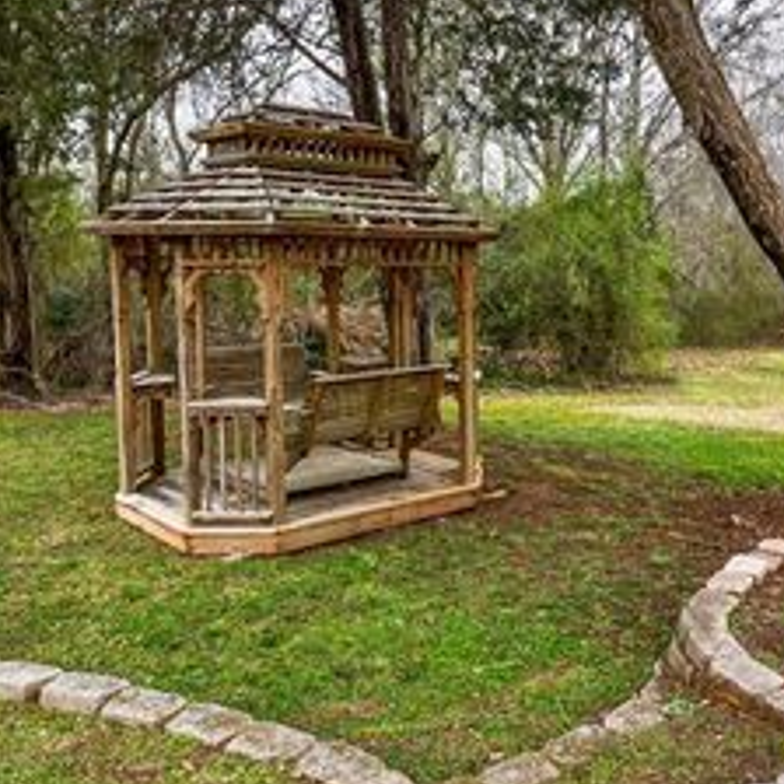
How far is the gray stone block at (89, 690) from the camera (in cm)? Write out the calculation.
Edges: (38, 701), (130, 684)
Actual size ≈ 33.7 cm
Size in the image = √((130 − 38)² + (701 − 684)²) = 94 px
Focal length ≈ 880 px
Depth = focal length × actual size ÷ size in the image = 880 × 33.7 ÷ 94 = 315.5 cm
